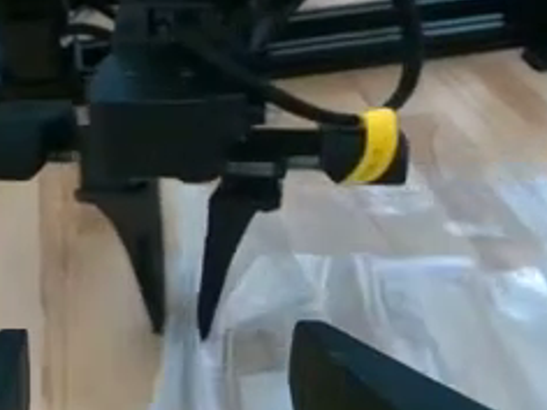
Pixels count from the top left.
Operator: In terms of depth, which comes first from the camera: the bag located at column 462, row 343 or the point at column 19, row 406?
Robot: point at column 19, row 406
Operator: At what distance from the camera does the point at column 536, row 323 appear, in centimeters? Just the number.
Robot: 36.7
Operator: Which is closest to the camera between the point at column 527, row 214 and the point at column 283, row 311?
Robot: point at column 283, row 311
